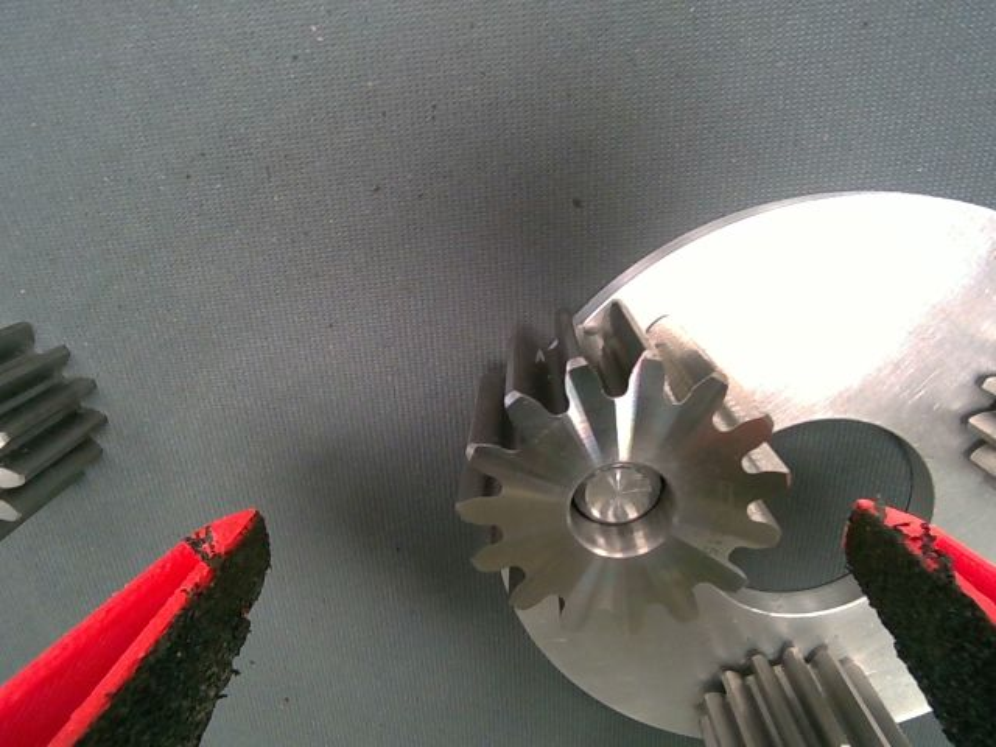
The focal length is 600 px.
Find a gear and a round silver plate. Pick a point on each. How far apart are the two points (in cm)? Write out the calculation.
Gear: at (627, 501), depth ~ 9.8 cm
Round silver plate: at (834, 304), depth ~ 10.9 cm
Offset across the image ~ 5.2 cm
Depth offset = 10.9 - 9.8 = 1.1 cm
Straight-line distance = sqrt(offset across the image**2 + depth offset**2) = sqrt(5.2**2 + 1.1**2) = 5.3 cm
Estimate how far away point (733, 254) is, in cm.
10.5
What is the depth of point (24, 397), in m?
0.12
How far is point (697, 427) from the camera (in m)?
0.09
